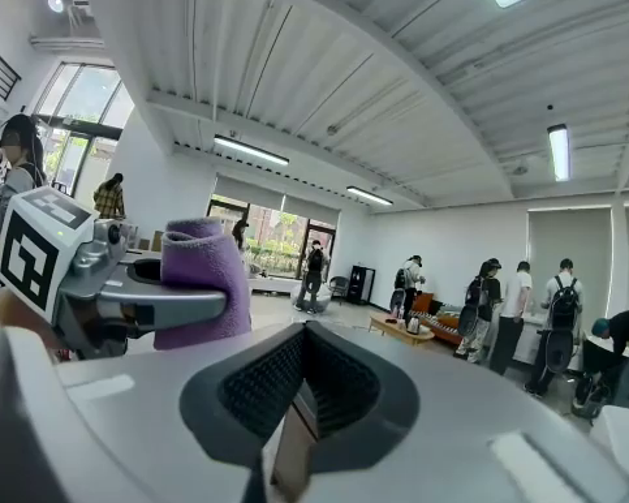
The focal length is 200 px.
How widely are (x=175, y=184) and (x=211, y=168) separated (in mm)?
875

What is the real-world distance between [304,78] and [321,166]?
6.877 ft

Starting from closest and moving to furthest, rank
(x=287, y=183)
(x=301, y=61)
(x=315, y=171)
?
(x=301, y=61) < (x=315, y=171) < (x=287, y=183)

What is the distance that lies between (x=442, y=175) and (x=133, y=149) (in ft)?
19.635

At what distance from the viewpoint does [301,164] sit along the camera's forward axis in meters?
3.667

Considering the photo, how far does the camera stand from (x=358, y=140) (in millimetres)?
2446

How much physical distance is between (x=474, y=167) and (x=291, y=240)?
13.503ft

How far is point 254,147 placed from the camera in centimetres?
254.9

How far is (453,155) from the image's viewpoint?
2.241 metres

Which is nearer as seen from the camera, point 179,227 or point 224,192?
point 179,227

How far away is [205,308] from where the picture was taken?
14.8 centimetres

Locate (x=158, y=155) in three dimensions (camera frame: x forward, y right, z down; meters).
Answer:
(3.201, -3.340, -1.962)

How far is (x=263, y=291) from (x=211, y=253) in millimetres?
4752

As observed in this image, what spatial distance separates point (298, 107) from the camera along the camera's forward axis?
1953mm

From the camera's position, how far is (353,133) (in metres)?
2.311

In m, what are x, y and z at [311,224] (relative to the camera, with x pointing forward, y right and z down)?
(5.139, -0.067, -0.700)

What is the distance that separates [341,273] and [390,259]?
138.2 cm

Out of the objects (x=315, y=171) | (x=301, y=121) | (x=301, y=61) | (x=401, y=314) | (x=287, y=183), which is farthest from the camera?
(x=287, y=183)

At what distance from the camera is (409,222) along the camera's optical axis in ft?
15.039

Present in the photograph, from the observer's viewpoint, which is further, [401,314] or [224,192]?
[224,192]

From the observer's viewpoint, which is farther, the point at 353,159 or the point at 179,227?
the point at 353,159

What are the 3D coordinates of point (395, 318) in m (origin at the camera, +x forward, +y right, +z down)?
(2.742, 1.169, 0.990)

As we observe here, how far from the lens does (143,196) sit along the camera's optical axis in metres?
3.214
